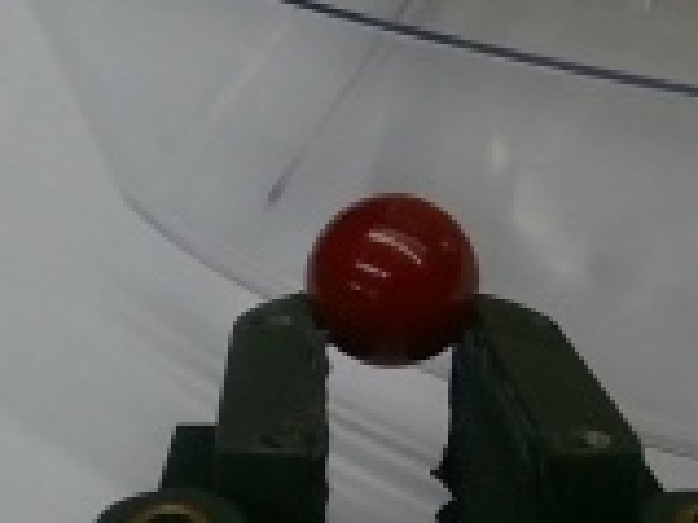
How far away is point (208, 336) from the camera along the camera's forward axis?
0.162 metres

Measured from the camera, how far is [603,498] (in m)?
0.073

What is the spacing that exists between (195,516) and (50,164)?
0.139 m

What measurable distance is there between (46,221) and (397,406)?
80mm

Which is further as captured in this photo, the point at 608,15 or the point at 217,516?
the point at 608,15

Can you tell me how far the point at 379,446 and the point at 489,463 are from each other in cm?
6.2

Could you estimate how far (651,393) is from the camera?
0.135 m

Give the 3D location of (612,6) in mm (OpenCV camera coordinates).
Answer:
(54, -52, 202)

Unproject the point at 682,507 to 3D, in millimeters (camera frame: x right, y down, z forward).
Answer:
(25, 19, 72)

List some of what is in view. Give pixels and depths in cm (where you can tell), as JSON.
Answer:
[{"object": "tray", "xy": [612, 120]}, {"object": "red ball", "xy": [392, 279], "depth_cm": 9.3}]

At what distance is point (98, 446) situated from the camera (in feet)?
0.497

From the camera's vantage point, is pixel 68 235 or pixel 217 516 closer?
pixel 217 516

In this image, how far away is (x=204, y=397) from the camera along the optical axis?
15.5cm

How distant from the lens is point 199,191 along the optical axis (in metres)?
0.173

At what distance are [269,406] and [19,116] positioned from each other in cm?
14.5

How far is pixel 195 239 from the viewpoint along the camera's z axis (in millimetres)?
175

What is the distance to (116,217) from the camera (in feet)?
0.596
